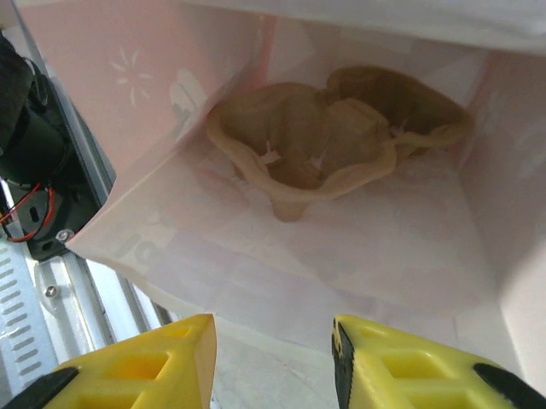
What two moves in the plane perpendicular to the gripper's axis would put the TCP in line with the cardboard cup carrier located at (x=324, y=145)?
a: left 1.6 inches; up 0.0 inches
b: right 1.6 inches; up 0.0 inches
b: right 1.6 inches; up 0.0 inches
